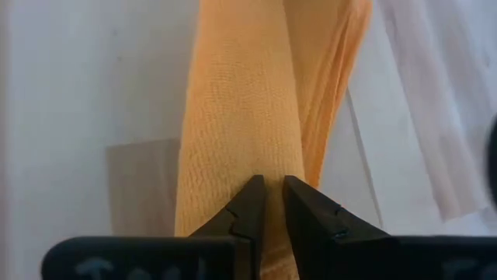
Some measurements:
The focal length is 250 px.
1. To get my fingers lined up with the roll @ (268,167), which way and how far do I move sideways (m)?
left by 0.003 m
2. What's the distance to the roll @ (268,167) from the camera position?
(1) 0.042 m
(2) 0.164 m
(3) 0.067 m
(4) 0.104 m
(4) 0.104 m
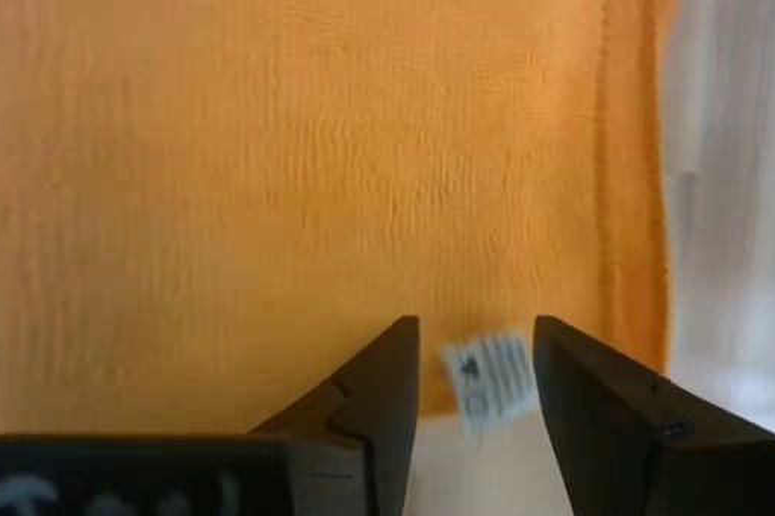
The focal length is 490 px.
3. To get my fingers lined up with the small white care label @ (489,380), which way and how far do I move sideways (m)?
right by 0.004 m
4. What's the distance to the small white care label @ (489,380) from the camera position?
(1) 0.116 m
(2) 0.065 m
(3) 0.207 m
(1) 0.116 m
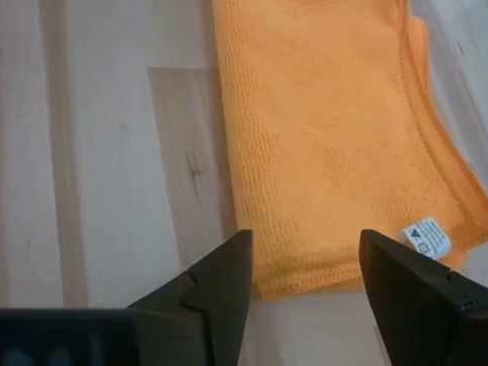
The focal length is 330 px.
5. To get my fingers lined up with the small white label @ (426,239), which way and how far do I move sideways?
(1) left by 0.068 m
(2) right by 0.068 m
(2) right by 0.068 m
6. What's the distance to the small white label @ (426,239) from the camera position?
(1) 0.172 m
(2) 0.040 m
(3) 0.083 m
(1) 0.172 m
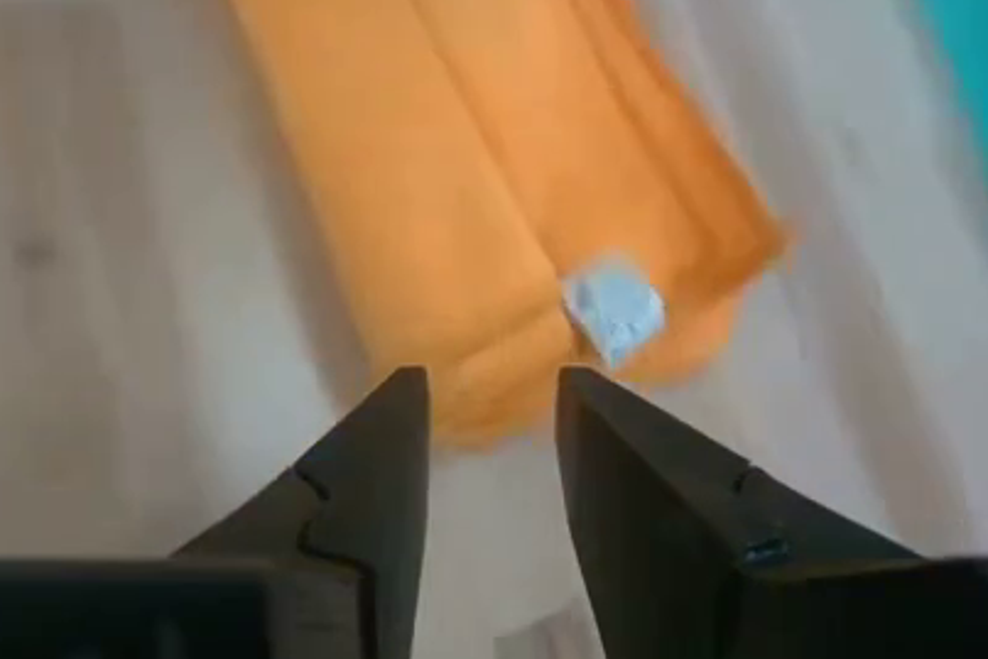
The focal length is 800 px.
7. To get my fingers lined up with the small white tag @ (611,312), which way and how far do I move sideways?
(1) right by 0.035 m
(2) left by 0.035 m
(1) right by 0.035 m
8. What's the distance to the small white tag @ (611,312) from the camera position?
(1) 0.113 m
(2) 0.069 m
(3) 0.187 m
(3) 0.187 m
